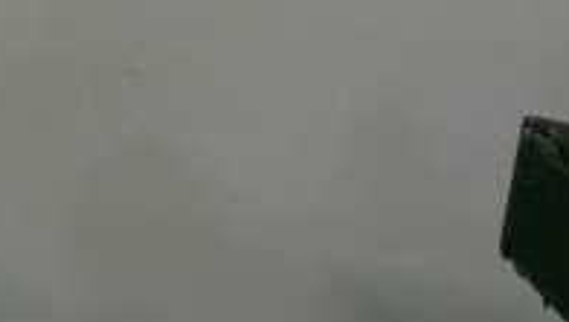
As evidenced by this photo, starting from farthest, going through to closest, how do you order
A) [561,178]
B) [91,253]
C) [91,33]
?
[91,33] → [91,253] → [561,178]

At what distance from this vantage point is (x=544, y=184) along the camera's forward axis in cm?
9.2

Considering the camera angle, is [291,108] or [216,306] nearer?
[216,306]

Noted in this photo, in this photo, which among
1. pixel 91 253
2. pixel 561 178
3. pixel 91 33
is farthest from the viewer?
pixel 91 33

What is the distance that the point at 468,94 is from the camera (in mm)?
159

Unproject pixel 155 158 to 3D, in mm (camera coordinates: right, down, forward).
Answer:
(-28, -1, 136)

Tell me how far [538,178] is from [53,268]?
0.285ft

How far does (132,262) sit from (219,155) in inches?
1.20

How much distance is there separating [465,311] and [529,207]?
0.045m

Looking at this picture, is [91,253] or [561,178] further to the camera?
[91,253]

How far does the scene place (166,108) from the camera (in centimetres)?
14.2

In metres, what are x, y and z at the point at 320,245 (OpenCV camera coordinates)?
(0.007, 0.017, 0.135)

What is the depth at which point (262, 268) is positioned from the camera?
0.130 metres

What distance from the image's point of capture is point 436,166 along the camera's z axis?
148mm

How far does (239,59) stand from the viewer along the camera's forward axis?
15.1 centimetres

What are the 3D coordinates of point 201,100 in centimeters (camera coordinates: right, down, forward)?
(-1.9, -1.4, 14.4)

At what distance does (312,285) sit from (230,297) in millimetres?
17

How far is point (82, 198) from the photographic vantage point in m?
0.129

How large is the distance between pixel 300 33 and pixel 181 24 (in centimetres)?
3.0

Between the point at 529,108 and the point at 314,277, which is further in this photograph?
the point at 529,108

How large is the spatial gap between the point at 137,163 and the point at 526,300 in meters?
0.084

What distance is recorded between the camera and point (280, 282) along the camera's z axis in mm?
130

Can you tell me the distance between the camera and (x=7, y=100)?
13.5 centimetres
